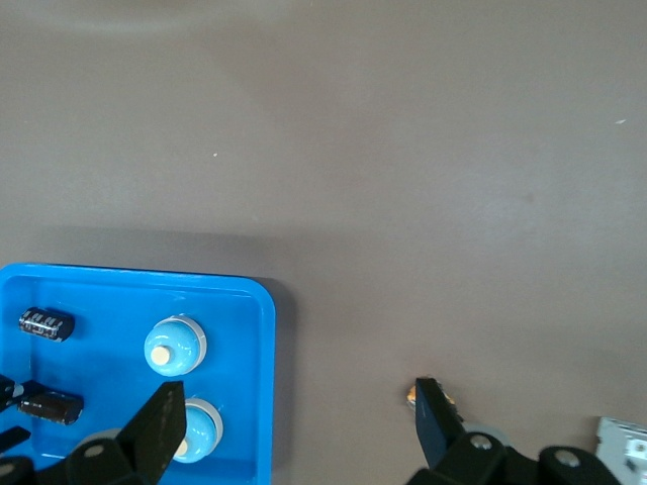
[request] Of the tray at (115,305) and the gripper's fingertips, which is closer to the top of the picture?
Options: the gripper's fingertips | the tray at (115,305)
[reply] the tray at (115,305)
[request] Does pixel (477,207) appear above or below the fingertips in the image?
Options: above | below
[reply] above
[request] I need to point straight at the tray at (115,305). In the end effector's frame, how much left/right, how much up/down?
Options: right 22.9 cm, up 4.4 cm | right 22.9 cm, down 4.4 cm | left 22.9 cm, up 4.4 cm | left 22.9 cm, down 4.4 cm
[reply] left 22.9 cm, down 4.4 cm
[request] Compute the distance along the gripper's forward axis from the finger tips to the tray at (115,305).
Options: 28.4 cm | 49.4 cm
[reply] 28.4 cm
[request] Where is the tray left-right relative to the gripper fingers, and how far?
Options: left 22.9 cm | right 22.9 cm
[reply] left 22.9 cm
